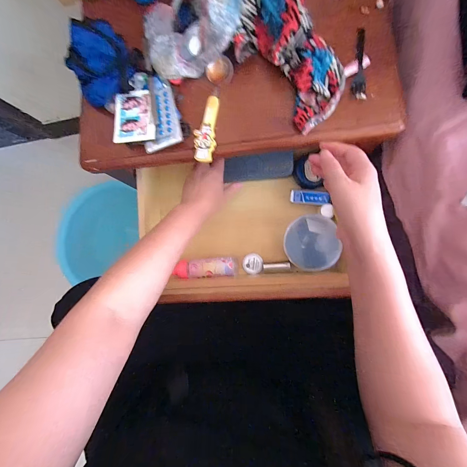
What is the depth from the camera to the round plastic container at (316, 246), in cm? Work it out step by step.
Edge pixels: (283, 243), (341, 243)
True span across the view ≈ 10.6 cm
Apparent span = 341 - 283 = 58 px
Focal length ≈ 240 px
Distance from the camera = focal length * true span / apparent span = 240 * 10.6 / 58 = 43.9 cm
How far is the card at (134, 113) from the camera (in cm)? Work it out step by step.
Edge pixels: (134, 90), (134, 142)
True span across the view ≈ 7.6 cm
Apparent span = 142 - 90 = 52 px
Distance from the camera = focal length * true span / apparent span = 240 * 7.6 / 52 = 35.1 cm
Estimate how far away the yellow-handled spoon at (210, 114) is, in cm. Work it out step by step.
Edge pixels: (222, 55), (201, 163)
True span across the view ≈ 16.1 cm
Apparent span = sqrt((222 - 201)^2 + (163 - 55)^2) = 110 px
Distance from the camera = focal length * true span / apparent span = 240 * 16.1 / 110 = 35.1 cm
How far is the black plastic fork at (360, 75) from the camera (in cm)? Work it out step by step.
Edge pixels: (357, 29), (359, 99)
True span across the view ≈ 9.6 cm
Apparent span = sqrt((359 - 357)^2 + (99 - 29)^2) = 70 px
Distance from the camera = focal length * true span / apparent span = 240 * 9.6 / 70 = 32.9 cm
